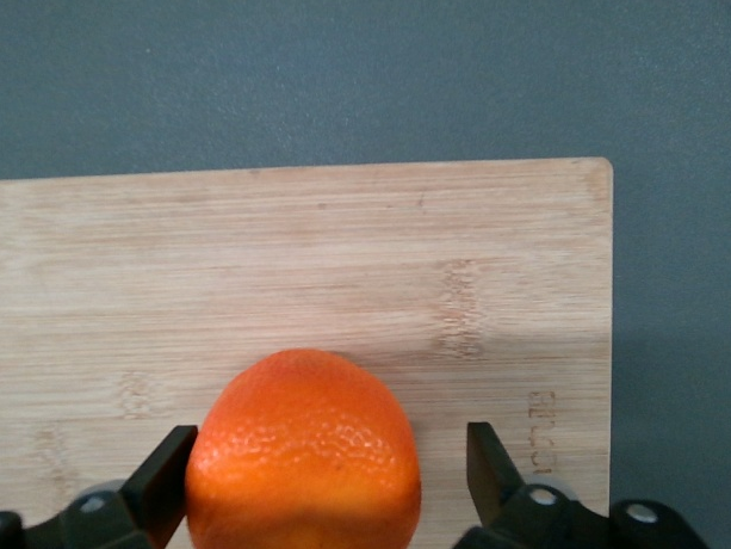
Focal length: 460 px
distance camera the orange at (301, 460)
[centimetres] 11.6 cm
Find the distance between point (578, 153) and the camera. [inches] 7.0 in
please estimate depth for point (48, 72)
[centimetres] 17.8 cm
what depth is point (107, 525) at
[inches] 3.8 in
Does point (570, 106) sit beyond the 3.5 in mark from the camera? Yes
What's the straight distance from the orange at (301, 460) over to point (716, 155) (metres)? 0.186 m
